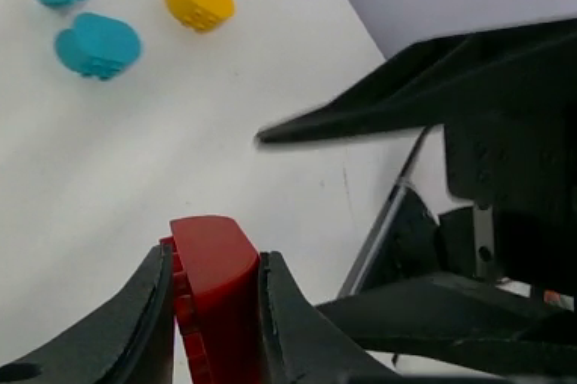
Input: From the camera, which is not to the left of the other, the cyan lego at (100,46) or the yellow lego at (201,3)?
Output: The yellow lego.
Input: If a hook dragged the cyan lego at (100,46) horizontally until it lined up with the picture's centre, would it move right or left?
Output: Right.
